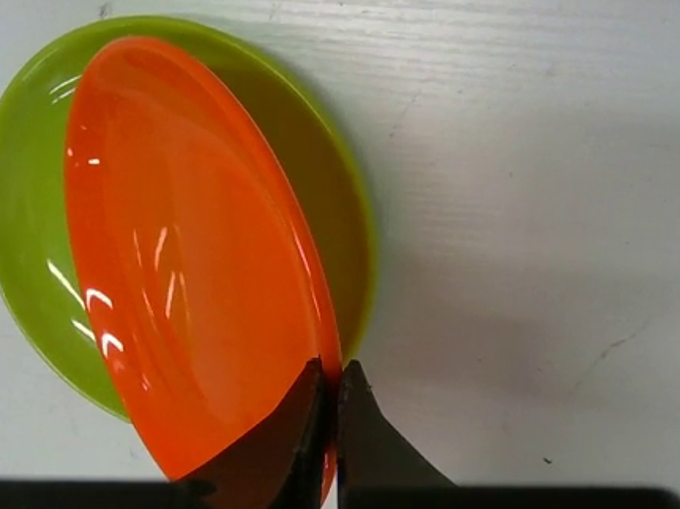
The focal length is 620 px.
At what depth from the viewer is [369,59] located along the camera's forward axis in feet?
0.656

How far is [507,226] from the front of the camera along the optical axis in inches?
7.96

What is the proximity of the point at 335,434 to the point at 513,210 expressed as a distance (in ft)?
0.414

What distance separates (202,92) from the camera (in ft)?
0.574

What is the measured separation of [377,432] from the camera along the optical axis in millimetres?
96

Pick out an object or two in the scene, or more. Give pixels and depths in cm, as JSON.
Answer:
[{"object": "lime green plate", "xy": [24, 219], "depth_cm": 23.9}, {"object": "red-orange plate", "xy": [188, 251], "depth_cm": 21.1}]

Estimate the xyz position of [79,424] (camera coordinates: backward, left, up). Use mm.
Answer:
(-273, 116, -76)

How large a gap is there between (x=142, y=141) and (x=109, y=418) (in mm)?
129

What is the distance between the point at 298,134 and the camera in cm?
20.4

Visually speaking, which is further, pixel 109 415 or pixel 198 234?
pixel 109 415

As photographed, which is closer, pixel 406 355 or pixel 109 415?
pixel 406 355

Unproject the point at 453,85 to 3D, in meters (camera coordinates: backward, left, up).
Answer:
(-0.195, -0.035, 0.052)

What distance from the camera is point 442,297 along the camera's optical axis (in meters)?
0.214

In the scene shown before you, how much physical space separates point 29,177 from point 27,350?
3.19 inches

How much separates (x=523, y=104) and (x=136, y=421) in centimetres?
17.3

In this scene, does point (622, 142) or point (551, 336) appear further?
point (551, 336)

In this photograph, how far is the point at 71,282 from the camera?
244 mm

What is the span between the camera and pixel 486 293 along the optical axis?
210 mm
